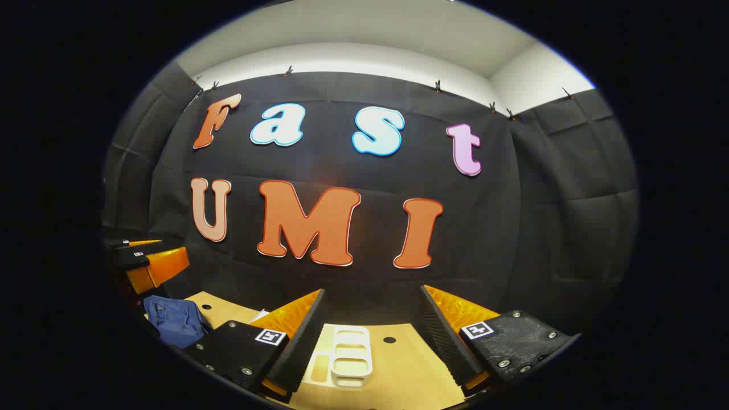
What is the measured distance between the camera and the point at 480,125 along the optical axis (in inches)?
25.02

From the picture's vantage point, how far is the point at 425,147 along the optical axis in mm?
598

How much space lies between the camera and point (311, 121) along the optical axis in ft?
1.845

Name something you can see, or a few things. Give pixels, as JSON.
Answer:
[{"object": "table", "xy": [398, 353]}, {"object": "blue schoolbag", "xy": [171, 322]}, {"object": "white rack", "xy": [350, 356]}]

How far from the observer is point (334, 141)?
570 millimetres

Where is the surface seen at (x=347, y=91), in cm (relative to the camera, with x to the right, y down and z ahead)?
(-7.4, -53.0, 57.6)

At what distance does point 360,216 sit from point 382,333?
0.590 meters

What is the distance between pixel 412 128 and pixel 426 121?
85 mm

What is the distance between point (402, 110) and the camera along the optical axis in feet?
1.949

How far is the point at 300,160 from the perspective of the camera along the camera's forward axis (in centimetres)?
56.2

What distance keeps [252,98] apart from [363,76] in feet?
1.647

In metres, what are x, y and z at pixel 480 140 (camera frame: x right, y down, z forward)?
(0.497, -0.345, 0.627)

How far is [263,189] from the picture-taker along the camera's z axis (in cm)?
55.4

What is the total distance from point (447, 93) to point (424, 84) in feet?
0.410

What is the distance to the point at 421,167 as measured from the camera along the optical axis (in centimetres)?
59.8
